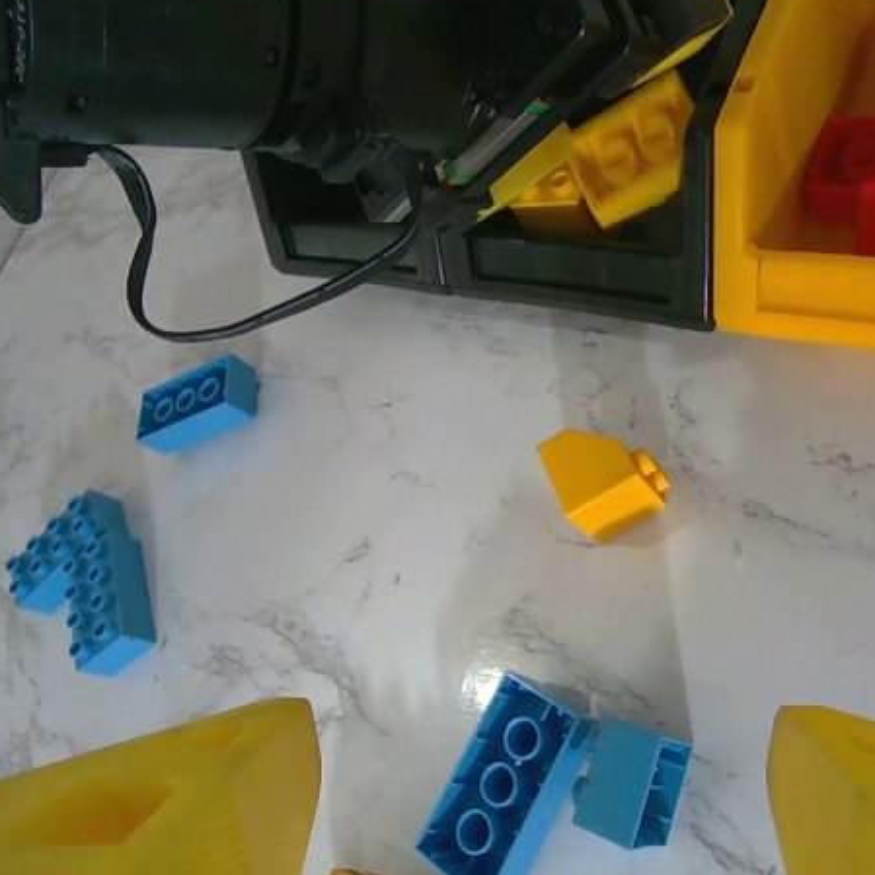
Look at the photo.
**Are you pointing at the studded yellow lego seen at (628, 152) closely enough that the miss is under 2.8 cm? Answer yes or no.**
No

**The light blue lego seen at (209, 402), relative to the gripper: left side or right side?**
Left

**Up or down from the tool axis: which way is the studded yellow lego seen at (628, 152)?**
Up

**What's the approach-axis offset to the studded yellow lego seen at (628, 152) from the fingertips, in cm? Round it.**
20 cm

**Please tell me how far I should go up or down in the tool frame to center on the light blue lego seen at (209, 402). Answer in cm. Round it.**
Down 7 cm

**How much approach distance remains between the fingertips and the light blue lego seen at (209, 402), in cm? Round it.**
29 cm

